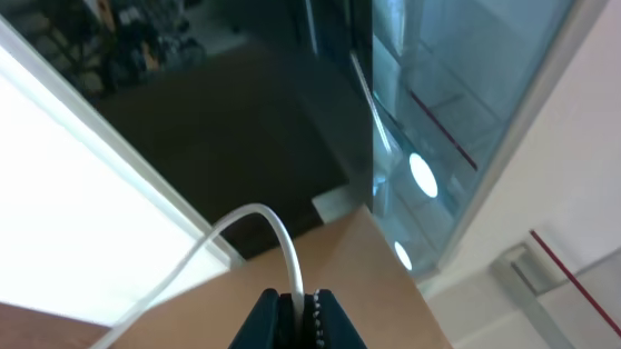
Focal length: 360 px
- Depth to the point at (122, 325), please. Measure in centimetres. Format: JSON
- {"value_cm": 94.3}
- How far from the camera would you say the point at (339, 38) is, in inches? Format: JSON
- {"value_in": 23.2}
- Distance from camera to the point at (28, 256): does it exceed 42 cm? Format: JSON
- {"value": true}
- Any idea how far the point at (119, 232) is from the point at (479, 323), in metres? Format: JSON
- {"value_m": 3.235}
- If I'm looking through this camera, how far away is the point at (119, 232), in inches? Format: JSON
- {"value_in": 25.6}
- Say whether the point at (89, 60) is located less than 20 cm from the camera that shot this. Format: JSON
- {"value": false}
